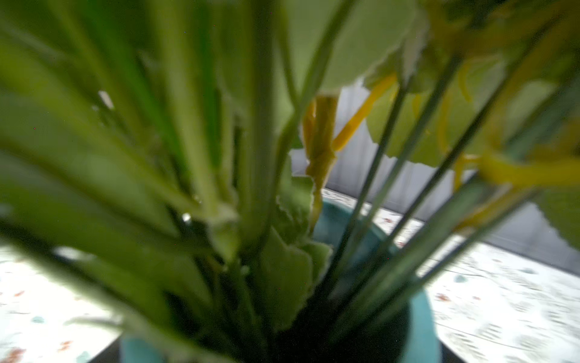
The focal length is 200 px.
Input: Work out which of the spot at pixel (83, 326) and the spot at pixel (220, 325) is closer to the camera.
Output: spot at pixel (220, 325)
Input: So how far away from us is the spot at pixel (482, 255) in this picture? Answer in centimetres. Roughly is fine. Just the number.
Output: 38
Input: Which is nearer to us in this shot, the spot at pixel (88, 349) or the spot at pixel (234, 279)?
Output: spot at pixel (234, 279)
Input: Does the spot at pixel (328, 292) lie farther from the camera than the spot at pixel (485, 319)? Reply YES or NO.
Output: NO
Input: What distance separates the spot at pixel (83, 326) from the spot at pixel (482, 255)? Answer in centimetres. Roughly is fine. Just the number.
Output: 63
